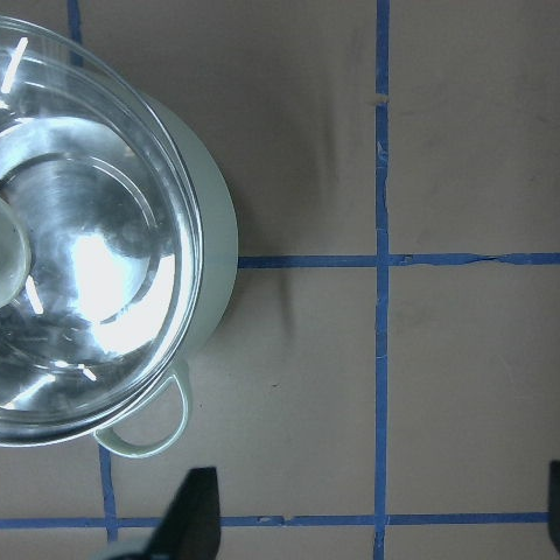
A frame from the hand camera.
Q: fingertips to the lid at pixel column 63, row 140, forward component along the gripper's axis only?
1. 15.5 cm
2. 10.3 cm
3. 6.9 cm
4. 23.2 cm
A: 4
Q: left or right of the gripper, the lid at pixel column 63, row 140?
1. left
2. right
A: 1
